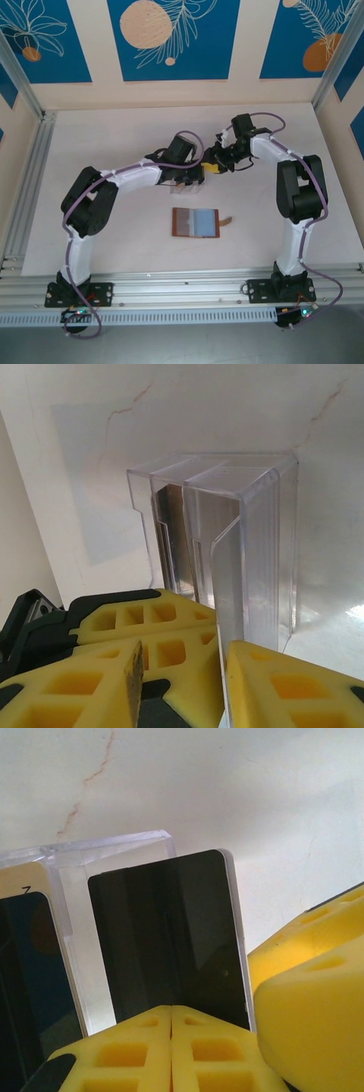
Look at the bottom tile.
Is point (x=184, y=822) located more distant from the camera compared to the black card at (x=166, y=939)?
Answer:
yes
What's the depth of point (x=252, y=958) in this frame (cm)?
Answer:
Roughly 8 cm.
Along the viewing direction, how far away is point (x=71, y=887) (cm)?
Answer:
It's about 13 cm away.
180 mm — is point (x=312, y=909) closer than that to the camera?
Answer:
yes
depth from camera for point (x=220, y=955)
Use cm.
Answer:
Around 8 cm.
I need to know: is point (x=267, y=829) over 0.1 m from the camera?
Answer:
yes
